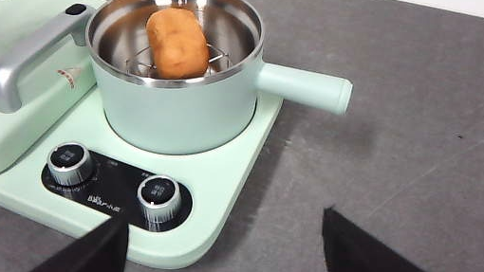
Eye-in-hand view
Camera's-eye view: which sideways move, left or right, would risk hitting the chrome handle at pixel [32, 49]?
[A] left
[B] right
A
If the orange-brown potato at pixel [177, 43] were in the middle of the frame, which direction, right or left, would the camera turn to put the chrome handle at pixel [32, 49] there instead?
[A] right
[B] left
B
